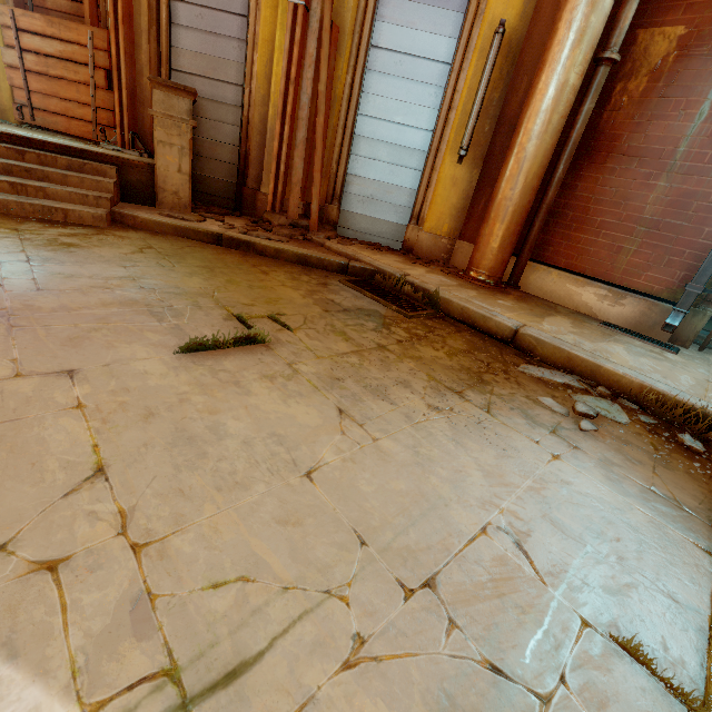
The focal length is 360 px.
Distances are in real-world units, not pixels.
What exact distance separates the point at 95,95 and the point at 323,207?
12.8 feet

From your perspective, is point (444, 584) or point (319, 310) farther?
point (319, 310)

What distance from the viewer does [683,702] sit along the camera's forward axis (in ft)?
3.22

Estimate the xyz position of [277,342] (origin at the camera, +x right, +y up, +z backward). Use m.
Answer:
(-0.53, 0.09, -2.40)

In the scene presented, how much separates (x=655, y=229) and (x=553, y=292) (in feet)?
4.10

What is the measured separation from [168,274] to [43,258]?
0.88m

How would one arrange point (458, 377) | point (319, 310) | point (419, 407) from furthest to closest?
point (319, 310), point (458, 377), point (419, 407)

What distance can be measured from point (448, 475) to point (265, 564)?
0.87 metres

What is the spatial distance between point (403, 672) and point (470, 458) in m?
0.99

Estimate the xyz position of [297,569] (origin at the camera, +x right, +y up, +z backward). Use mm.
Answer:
(-177, -645, -1077)

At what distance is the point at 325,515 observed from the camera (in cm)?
127

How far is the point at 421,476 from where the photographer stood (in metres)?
1.55

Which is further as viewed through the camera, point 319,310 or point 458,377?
point 319,310

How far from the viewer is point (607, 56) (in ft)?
12.8

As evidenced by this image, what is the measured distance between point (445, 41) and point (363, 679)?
6696 millimetres

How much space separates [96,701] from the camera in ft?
2.43

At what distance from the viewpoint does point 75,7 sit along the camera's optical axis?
5293 millimetres

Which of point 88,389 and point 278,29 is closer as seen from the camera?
point 88,389

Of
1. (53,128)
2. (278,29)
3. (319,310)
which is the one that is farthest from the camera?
(53,128)

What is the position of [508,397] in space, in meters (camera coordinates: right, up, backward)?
(1.04, -0.28, -2.42)

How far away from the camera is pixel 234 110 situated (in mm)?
5637

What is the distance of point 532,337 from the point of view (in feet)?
10.6

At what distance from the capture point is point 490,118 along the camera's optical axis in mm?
5039
